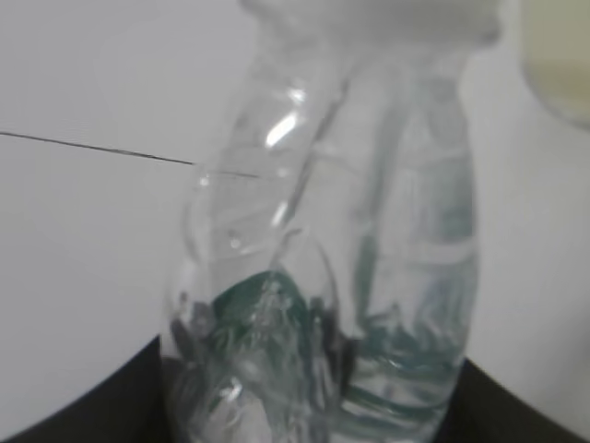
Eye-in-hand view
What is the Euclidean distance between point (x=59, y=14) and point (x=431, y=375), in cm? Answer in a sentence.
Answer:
The Euclidean distance from point (x=59, y=14) to point (x=431, y=375) measures 27.1 centimetres.
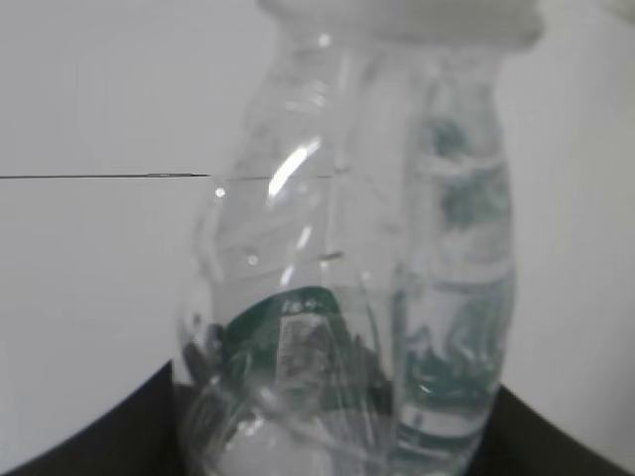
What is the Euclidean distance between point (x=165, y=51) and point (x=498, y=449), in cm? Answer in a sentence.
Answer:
The Euclidean distance from point (x=165, y=51) to point (x=498, y=449) measures 25.7 centimetres.
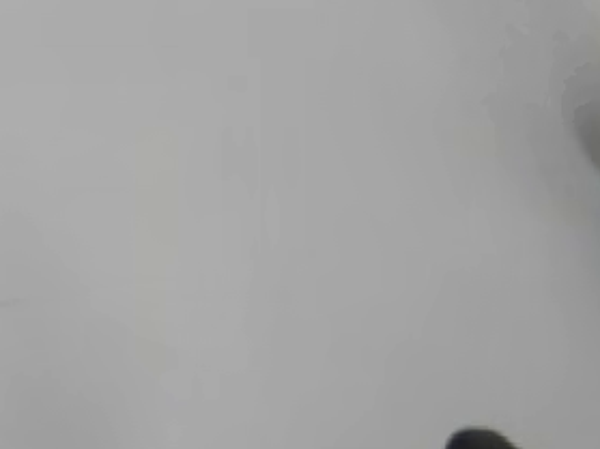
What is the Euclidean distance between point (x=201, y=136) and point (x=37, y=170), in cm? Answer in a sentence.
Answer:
The Euclidean distance from point (x=201, y=136) to point (x=37, y=170) measures 7.3 centimetres.
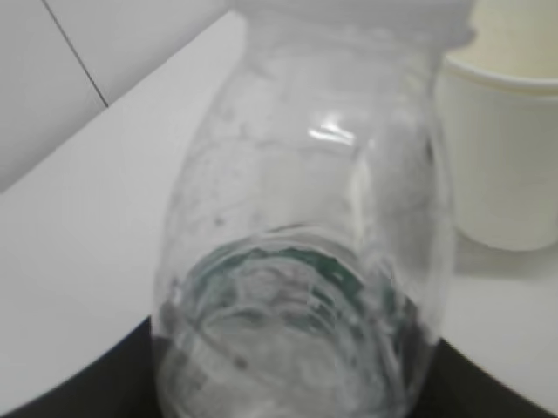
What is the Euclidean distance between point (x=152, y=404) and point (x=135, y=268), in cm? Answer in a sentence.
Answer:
The Euclidean distance from point (x=152, y=404) to point (x=135, y=268) measures 19.5 centimetres.
